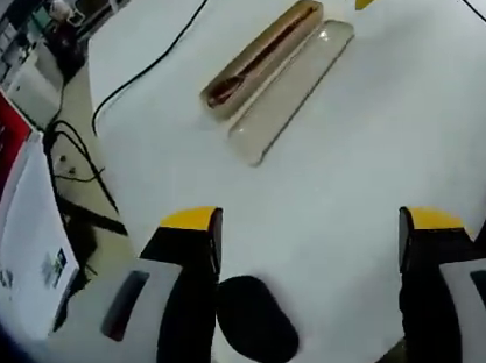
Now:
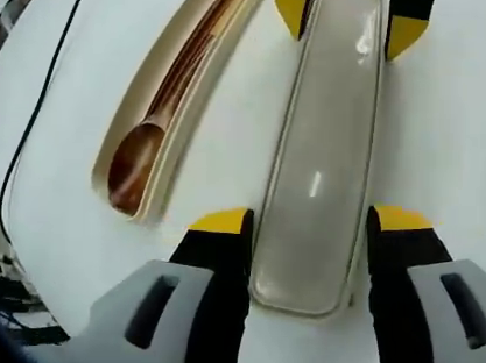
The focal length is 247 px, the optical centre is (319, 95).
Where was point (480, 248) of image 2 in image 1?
[372, 181]
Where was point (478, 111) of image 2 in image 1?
[402, 107]
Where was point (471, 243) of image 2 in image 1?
[366, 174]
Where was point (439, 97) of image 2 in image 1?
[379, 95]
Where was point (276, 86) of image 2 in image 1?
[301, 74]
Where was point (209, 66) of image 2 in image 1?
[273, 59]
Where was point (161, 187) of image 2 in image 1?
[234, 102]
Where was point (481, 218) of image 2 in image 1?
[379, 163]
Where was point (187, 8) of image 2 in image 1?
[270, 30]
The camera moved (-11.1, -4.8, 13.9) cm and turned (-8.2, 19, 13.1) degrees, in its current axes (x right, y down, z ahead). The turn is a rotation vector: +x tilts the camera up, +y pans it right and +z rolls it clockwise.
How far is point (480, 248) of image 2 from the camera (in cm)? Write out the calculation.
Same point in image 1: (372, 181)
Lens distortion: too large to triangulate
Estimated depth: about 10.4 cm
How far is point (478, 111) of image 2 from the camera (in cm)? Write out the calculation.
Same point in image 1: (402, 107)
Lens distortion: too large to triangulate
Estimated depth: about 14.5 cm
